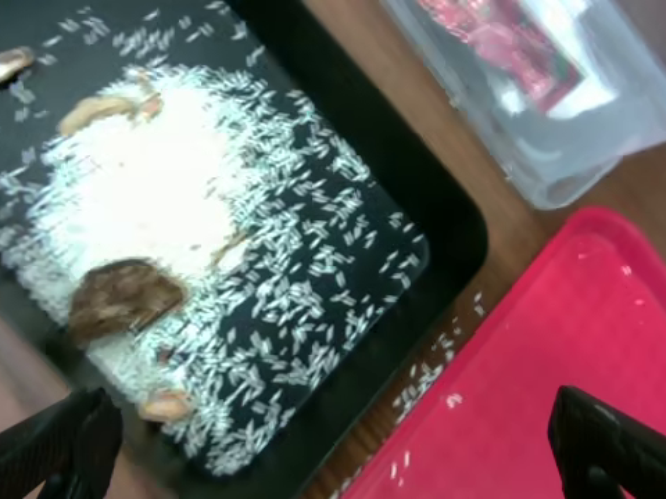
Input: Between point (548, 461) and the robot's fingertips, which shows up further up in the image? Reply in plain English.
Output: The robot's fingertips are further up in the image.
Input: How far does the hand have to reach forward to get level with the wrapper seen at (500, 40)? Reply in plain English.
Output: Measured along the approach axis, the fingertips are short of the wrapper seen at (500, 40) by 25.3 cm.
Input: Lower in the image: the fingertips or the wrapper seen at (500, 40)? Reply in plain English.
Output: In the image, the fingertips appear lower than the wrapper seen at (500, 40).
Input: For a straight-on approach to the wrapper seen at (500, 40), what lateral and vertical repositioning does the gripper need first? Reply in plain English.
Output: To line the gripper up with the wrapper seen at (500, 40), it should move 10.8 cm right and 6.7 cm up.
